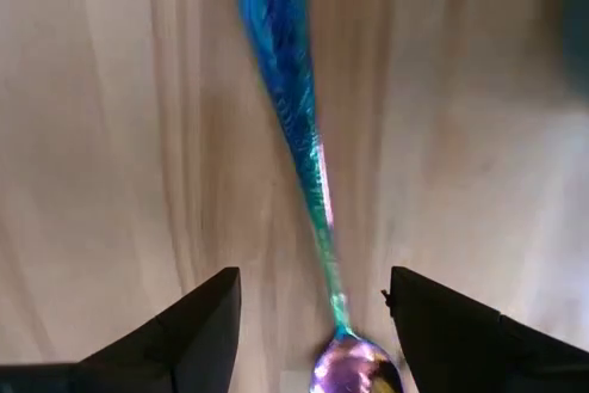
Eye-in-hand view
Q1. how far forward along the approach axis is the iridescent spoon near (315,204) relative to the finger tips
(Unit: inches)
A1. 0.5

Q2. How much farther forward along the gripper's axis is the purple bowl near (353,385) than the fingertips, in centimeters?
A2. 0.9

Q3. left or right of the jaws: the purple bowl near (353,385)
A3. right

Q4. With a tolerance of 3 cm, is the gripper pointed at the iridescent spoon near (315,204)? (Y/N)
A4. Y

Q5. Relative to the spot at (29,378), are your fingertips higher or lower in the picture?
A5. higher

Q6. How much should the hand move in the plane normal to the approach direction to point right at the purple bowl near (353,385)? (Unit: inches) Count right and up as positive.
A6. [0.5, -1.8]

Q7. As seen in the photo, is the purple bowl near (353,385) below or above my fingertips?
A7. below

